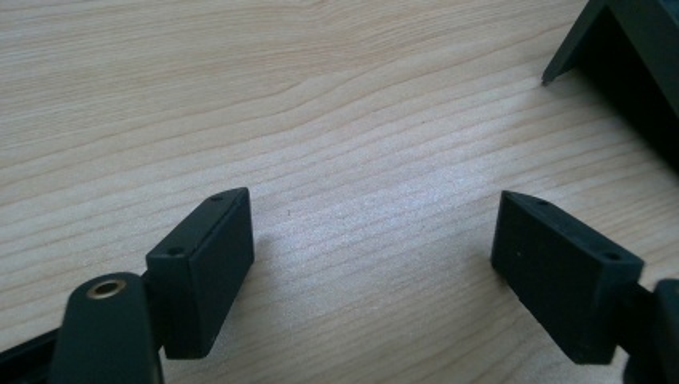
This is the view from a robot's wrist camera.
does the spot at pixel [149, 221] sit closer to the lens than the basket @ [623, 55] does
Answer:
yes
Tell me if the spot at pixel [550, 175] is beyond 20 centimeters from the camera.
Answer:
no
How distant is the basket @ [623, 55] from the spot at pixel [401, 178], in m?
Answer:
0.120 meters
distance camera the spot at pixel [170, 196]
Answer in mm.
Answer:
115 millimeters
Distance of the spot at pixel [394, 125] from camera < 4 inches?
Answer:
no
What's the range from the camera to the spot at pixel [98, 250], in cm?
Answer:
10.5 centimeters
